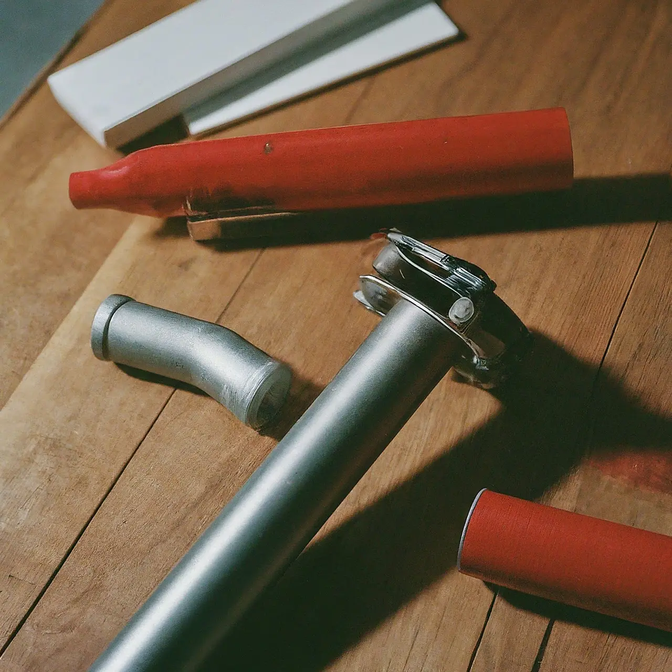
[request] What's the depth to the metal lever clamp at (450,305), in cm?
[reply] ~37.6 cm
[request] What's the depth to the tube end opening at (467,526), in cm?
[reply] ~35.2 cm
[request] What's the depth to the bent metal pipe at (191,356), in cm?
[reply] ~38.8 cm
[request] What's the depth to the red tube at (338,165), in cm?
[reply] ~40.5 cm
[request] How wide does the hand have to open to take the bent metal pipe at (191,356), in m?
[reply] ~0.023 m
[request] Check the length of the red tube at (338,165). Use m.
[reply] ~0.189 m
